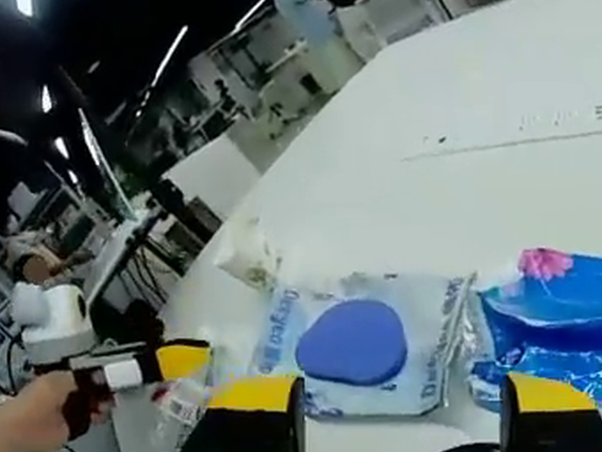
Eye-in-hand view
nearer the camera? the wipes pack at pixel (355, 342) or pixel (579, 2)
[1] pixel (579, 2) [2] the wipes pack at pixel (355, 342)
[2]
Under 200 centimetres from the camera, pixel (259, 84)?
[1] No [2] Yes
[1]
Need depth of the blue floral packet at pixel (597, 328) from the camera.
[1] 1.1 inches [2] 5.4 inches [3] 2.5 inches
[2]
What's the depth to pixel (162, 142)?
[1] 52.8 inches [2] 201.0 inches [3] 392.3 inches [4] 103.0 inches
[2]
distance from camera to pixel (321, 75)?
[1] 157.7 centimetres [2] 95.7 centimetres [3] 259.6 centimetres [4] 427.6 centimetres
[4]
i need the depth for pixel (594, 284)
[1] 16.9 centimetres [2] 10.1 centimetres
[1]
